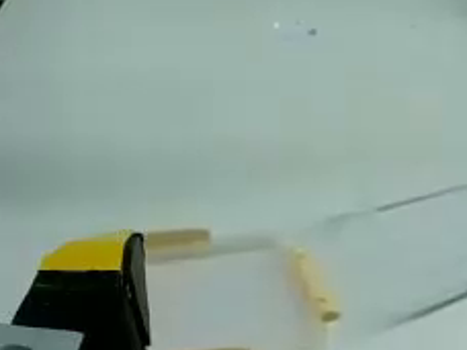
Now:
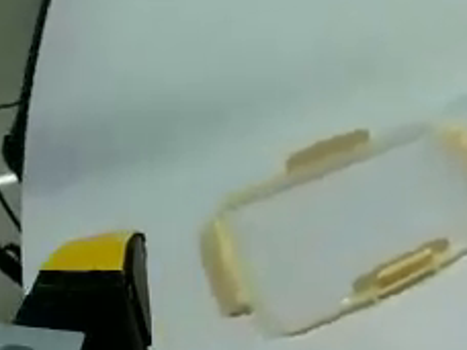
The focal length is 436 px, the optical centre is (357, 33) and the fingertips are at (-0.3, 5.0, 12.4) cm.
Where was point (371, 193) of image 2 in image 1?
[199, 290]
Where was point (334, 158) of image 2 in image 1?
[171, 249]
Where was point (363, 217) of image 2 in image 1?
[185, 310]
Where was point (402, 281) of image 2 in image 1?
out of view
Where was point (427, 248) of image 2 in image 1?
out of view
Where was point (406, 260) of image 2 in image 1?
out of view
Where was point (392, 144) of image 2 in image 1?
[231, 249]
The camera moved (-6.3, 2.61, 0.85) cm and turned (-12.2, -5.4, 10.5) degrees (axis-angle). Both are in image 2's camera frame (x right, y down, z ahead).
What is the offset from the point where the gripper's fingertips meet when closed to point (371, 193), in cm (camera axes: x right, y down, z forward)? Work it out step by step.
Same point in image 1: (199, 290)
Lens distortion: too large to triangulate
Estimated depth ≈ 28.3 cm
Right of the camera ≈ 0.9 cm
Down from the camera ≈ 10.9 cm
From the fingertips = (right, down, depth) - fingertips = (0.9, 10.9, 28.3) - (-0.3, 5.0, 12.4) = (1.2, 5.9, 15.9) cm
Between the fingers? no
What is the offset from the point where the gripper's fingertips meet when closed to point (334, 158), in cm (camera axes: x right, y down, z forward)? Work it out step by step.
Same point in image 1: (171, 249)
Lens distortion: too large to triangulate
Estimated depth ≈ 30.6 cm
Right of the camera ≈ -1.7 cm
Down from the camera ≈ 9.0 cm
From the fingertips = (right, down, depth) - fingertips = (-1.7, 9.0, 30.6) - (-0.3, 5.0, 12.4) = (-1.4, 4.0, 18.2) cm
Between the fingers? no
